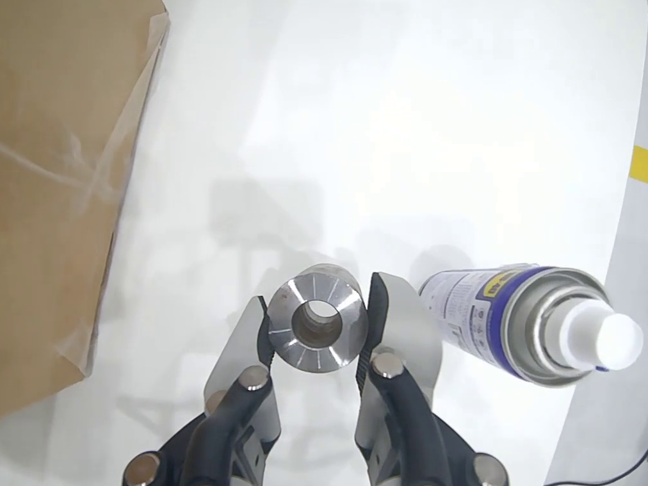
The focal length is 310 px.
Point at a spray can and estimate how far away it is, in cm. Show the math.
Pixel: (500, 323)
Opposite edges: (524, 380), (535, 264)
Apparent span = √((535 - 524)² + (380 - 264)²) = 117 px
Actual span ≈ 4.3 cm
Distance = focal length × actual span / apparent span = 310 × 4.3 / 117 = 11.4 cm
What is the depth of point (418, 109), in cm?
18.8
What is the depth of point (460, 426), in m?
0.209
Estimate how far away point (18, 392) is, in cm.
15.0
